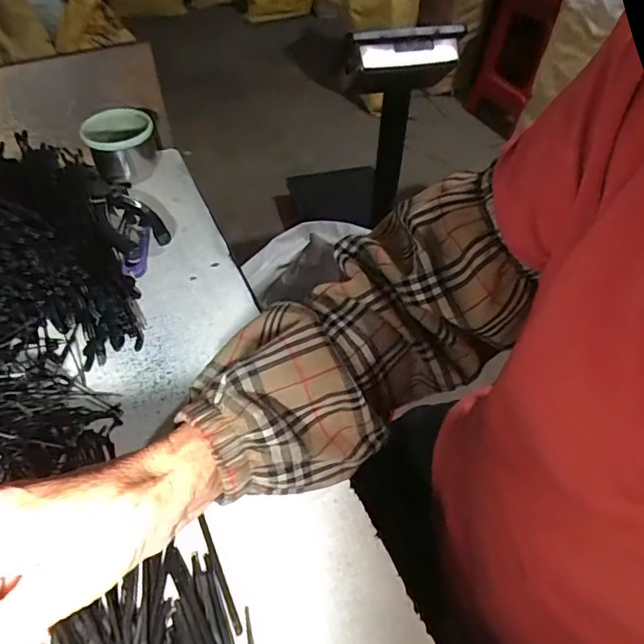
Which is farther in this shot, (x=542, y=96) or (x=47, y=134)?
(x=542, y=96)

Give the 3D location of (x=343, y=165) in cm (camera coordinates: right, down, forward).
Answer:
(10.4, -76.2, 243.6)

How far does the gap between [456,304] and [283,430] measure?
122 millimetres

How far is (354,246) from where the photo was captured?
0.34m

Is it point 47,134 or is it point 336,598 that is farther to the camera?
point 47,134

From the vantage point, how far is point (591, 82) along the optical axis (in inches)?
9.17

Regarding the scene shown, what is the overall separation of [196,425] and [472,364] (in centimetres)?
18.6

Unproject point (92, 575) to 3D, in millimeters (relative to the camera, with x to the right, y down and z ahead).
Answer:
(-97, 107, 212)

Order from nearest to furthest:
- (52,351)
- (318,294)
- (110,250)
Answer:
(318,294), (52,351), (110,250)

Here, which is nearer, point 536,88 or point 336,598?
point 336,598

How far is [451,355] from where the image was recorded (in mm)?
334

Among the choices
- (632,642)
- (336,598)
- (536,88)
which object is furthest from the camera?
(536,88)

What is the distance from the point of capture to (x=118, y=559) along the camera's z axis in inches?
8.55

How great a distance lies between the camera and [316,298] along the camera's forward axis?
319 millimetres

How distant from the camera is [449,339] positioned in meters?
0.32

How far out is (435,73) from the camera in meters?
1.04

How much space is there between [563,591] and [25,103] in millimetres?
595

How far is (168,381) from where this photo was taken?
37.0cm

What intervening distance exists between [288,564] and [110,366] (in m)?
0.20

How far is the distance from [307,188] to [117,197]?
4.129 feet

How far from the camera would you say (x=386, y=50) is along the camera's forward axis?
3.053 ft

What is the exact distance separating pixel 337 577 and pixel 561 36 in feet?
4.34

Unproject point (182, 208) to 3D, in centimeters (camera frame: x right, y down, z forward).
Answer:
(-14.1, -11.5, 50.6)
